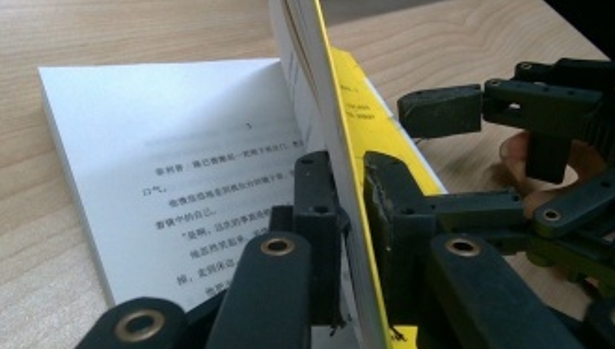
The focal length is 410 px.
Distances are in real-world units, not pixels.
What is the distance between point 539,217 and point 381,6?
216 mm

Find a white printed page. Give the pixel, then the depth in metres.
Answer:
[177,155], 0.160 metres

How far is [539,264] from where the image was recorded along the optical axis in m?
0.139

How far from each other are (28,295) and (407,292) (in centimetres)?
11.0

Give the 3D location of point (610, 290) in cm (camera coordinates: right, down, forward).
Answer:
(9.4, 3.6, 11.9)

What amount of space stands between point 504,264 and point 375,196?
3.3cm

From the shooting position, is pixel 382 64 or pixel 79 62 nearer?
pixel 79 62

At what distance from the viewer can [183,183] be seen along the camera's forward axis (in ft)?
0.508

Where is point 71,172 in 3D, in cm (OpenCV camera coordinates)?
(-8.0, -0.1, 14.0)

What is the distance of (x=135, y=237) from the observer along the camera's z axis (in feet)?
0.449

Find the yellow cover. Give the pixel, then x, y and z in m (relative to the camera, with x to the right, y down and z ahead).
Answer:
(358,109), at (0.025, -0.032, 0.199)

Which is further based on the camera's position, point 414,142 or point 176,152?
point 414,142

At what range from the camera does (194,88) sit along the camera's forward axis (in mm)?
180

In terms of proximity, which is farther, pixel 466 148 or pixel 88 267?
pixel 466 148

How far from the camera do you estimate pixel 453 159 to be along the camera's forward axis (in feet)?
0.740

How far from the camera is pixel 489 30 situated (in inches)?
13.33

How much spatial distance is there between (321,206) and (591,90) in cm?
16.6

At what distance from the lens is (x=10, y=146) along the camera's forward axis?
0.470 feet

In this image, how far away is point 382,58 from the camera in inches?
10.14
